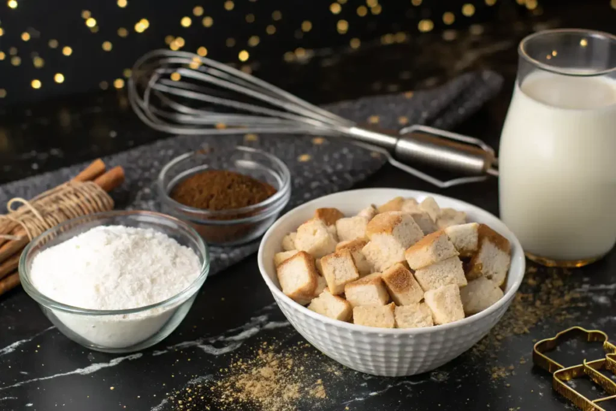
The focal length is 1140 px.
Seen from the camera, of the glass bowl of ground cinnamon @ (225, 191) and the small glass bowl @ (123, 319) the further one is the glass bowl of ground cinnamon.
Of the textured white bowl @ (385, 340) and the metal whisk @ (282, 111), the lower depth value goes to the textured white bowl.
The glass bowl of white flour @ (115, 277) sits 64.0 centimetres from the camera.
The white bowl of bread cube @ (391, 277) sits 60.3 centimetres from the camera.
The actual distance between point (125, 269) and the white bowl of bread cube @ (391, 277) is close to 15.5 centimetres.
